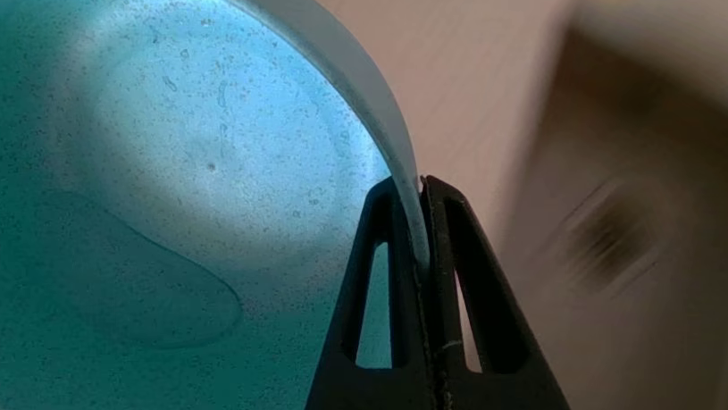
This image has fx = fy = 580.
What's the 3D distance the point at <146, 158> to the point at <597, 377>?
Around 27.6 in.
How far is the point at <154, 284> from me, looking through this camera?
Somewhere near 6.9 in.
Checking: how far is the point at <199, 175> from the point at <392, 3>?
It comes to 12.2 in.
